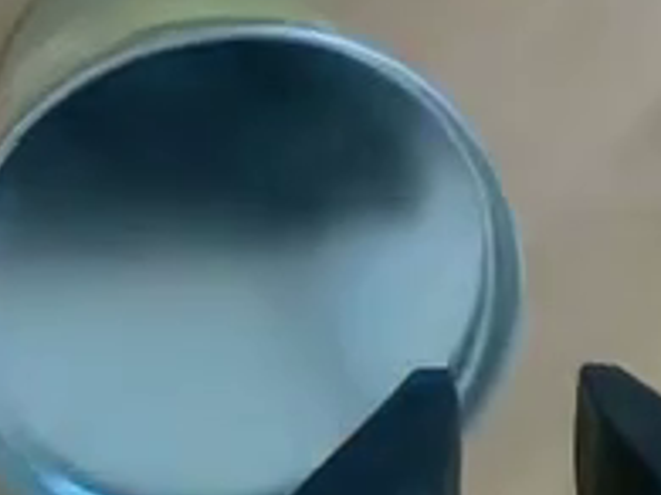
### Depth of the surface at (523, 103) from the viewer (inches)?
Roughly 9 inches from the viewpoint.

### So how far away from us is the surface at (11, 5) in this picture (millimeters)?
Looks like 206 millimeters.

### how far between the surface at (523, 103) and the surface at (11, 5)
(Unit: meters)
They're about 0.11 meters apart.

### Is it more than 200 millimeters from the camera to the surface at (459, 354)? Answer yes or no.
No

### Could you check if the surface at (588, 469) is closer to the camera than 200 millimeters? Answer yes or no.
Yes

